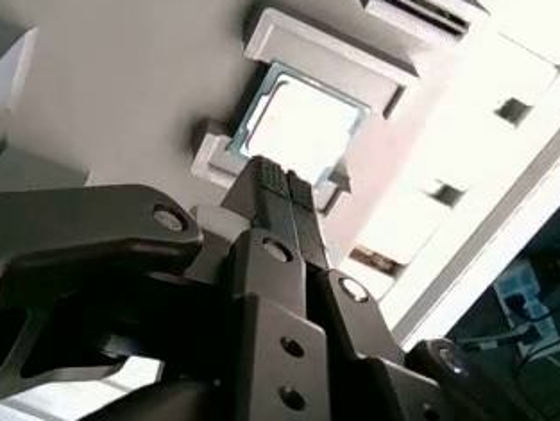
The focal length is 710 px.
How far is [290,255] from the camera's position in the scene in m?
0.13

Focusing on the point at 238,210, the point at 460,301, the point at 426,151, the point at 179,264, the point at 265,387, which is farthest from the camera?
the point at 460,301

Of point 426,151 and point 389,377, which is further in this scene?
point 426,151

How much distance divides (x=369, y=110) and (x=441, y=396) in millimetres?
157

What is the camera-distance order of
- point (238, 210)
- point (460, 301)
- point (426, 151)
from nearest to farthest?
point (238, 210) → point (426, 151) → point (460, 301)

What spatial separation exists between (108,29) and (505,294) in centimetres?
115.4

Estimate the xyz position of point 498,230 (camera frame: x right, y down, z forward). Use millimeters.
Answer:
(88, 9, 295)

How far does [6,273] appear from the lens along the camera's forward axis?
84mm

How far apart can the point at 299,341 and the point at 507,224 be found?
214 millimetres

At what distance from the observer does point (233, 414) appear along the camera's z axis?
0.261ft

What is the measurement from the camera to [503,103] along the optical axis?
10.71 inches

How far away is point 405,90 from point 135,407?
0.615 ft

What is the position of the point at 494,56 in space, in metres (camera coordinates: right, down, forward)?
(0.075, -0.054, 0.262)

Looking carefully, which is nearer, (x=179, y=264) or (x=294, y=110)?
(x=179, y=264)

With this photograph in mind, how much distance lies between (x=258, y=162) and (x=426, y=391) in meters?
0.08

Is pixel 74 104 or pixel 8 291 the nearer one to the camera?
pixel 8 291

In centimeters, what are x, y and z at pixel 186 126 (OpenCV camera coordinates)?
(-3.5, -3.1, 26.4)

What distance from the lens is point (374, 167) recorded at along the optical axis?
27.3cm

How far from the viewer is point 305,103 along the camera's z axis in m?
0.25

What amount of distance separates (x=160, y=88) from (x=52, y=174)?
52mm

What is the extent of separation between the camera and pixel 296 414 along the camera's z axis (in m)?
0.08

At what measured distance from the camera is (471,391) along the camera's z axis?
0.12 metres

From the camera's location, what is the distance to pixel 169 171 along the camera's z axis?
10.74 inches
